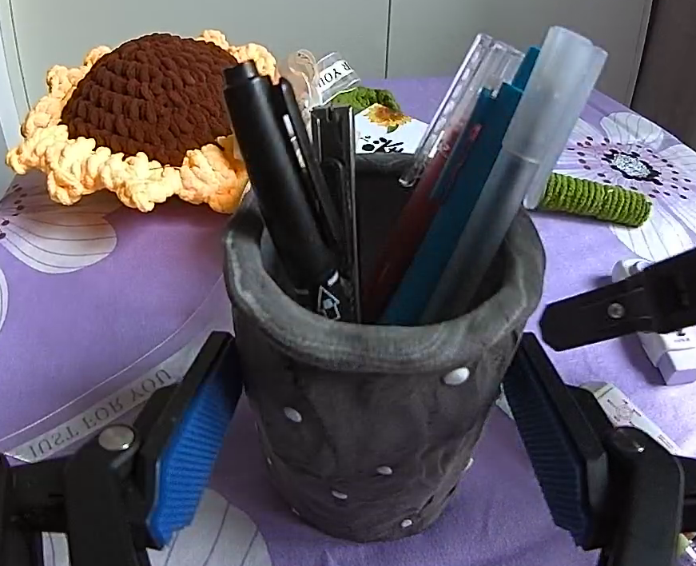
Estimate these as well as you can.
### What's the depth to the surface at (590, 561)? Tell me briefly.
Roughly 12.9cm.

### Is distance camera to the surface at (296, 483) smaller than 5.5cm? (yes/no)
No

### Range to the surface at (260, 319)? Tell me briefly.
I'd say 8.5cm.

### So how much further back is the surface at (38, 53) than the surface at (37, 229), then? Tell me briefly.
It's 23.2cm deeper.

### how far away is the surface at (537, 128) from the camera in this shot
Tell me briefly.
That's 8.7cm.

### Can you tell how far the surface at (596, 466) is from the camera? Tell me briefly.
It's 7.0cm away.

